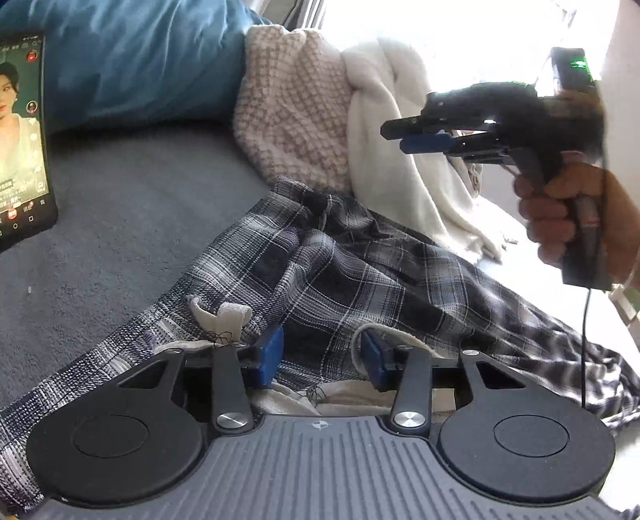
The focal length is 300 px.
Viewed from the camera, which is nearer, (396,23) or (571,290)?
(571,290)

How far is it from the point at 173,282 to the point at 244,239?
0.05 metres

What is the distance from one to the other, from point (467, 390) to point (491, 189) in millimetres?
1621

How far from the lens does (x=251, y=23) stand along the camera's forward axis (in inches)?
14.51

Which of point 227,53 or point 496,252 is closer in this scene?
point 227,53

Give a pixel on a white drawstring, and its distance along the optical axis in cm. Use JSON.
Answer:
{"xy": [219, 316], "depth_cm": 12.7}

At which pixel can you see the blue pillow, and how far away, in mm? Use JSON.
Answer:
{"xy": [131, 59], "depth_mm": 188}

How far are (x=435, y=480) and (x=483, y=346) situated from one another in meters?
0.18

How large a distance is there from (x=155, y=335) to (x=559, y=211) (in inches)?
9.68

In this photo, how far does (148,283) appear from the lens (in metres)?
0.14

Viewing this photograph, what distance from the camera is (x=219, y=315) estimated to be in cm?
12.7

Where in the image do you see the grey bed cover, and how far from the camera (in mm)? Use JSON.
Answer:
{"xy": [131, 225], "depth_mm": 170}

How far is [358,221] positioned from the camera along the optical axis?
0.26 metres

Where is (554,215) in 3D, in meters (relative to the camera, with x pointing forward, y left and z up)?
(0.154, -0.156, 0.031)

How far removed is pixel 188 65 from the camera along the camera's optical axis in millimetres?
251

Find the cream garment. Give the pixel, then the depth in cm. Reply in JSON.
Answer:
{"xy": [403, 160], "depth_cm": 30.9}

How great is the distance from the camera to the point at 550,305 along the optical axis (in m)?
0.36

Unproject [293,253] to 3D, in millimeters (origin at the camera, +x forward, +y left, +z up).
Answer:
(189, 18, 5)

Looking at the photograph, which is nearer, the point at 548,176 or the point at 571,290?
the point at 548,176

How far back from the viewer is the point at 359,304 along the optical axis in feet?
0.63

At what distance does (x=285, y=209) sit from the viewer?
21.5 cm
